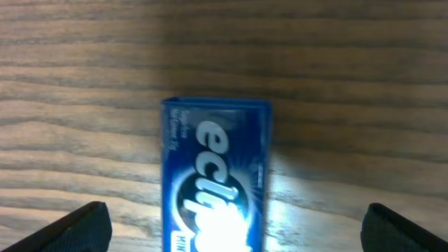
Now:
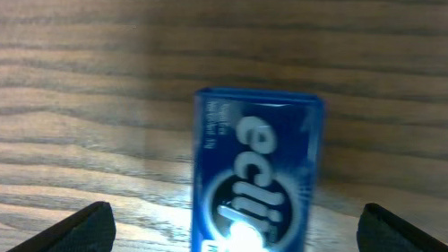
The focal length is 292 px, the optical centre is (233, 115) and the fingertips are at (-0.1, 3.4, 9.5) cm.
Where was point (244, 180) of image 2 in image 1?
[204, 176]
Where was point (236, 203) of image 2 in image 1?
[199, 197]
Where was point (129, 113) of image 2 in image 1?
[110, 121]
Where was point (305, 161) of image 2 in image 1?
[256, 159]
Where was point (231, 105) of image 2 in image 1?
[190, 111]
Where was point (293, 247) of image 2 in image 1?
[250, 236]
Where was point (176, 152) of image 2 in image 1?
[152, 155]
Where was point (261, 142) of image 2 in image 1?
[216, 143]
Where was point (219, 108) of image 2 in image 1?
[180, 115]
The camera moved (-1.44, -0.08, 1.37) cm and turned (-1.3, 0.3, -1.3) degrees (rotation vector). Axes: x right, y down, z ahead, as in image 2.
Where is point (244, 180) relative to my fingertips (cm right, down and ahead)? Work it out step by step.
In image 1: (204, 176)
Lens distortion: small
With the camera's turn undone = (204, 176) rotated by (1.3, -0.3, 1.3) degrees = (201, 168)
Parallax in x = 201 - 244 = -43 px
Pixels from centre = 201 - 233 = -32 px
Depth = (focal length * move right - pixels from centre * move ahead) / parallax = (292 * (-1.44) - (-32) * 1.37) / (-43) = (-420.48 - (-43.84)) / (-43) = -376.64 / (-43) = 8.8 cm
Right of the camera = (x - centre x) * depth / focal length = (244 - 233) * 8.8 / 292 = 0.3 cm
Down from the camera = (y - centre y) * depth / focal length = (180 - 115) * 8.8 / 292 = 2.0 cm
From the fingertips = (right, down, depth) - fingertips = (0.3, 2.0, 8.8) - (-0.1, 3.4, 9.5) = (0.4, -1.4, -0.7) cm
Would the fingertips close on that exact spot? maybe
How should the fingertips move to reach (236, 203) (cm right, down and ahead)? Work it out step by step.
In image 1: (199, 197)
Lens distortion: small
With the camera's turn undone = (199, 197) rotated by (1.3, -0.3, 1.3) degrees = (196, 189)
Parallax in x = 196 - 236 = -40 px
Pixels from centre = 196 - 233 = -37 px
Depth = (focal length * move right - pixels from centre * move ahead) / parallax = (292 * (-1.44) - (-37) * 1.37) / (-40) = (-420.48 - (-50.69)) / (-40) = -369.79 / (-40) = 9.2 cm
Right of the camera = (x - centre x) * depth / focal length = (236 - 233) * 9.2 / 292 = 0.1 cm
Down from the camera = (y - centre y) * depth / focal length = (203 - 115) * 9.2 / 292 = 2.8 cm
From the fingertips = (right, down, depth) - fingertips = (0.1, 2.8, 9.2) - (-0.1, 3.4, 9.5) = (0.2, -0.6, -0.3) cm
Would the fingertips close on that exact spot? yes
